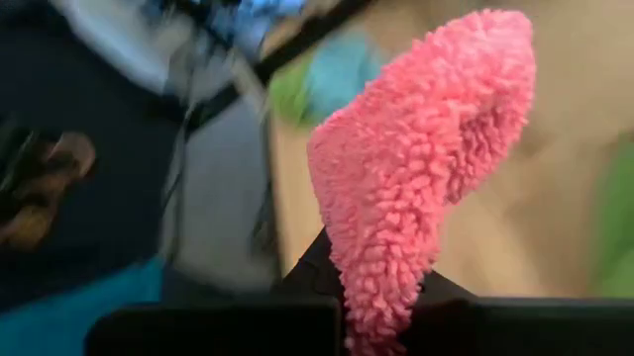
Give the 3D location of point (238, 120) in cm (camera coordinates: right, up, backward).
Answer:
(-20.7, 14.1, -78.2)

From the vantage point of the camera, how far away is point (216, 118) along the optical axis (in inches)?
33.33

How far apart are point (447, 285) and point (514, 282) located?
0.348 m

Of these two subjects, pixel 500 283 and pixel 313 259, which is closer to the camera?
pixel 313 259

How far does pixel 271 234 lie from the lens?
562mm

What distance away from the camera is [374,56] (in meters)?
0.604

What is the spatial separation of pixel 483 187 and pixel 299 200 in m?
0.293

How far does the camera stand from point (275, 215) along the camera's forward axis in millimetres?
580

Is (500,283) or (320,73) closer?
(500,283)

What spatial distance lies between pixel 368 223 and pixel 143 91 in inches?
33.77

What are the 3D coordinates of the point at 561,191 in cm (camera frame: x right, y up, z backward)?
(26.6, -1.5, -35.6)

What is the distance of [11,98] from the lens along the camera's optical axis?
613mm

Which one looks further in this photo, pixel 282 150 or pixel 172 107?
pixel 172 107

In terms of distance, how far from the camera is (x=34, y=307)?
56.6 cm

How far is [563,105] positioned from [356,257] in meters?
0.443

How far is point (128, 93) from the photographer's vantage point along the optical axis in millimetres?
791

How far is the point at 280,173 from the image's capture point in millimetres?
617

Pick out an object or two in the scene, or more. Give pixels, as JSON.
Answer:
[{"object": "pink towel", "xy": [381, 296]}]
